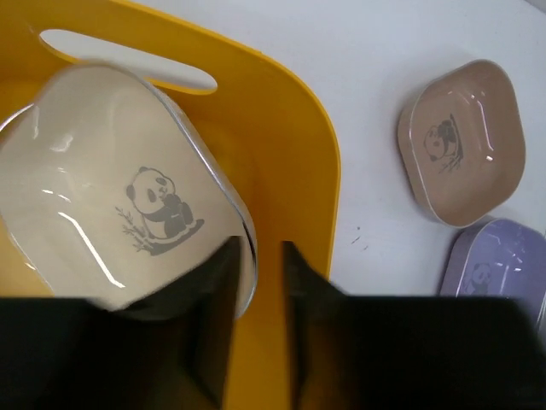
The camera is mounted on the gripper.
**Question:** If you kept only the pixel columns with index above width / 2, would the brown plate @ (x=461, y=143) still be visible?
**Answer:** yes

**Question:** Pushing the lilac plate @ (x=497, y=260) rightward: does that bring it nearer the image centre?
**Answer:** no

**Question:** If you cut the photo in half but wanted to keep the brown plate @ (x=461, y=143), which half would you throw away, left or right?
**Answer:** left

